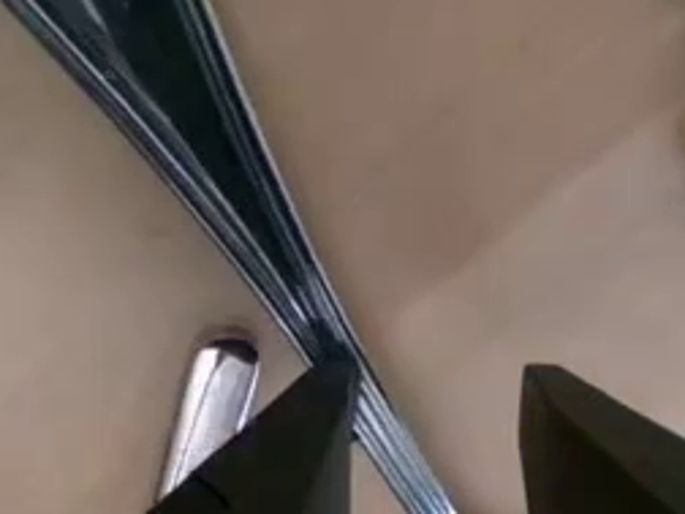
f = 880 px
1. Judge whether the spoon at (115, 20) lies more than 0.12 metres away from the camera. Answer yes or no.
no
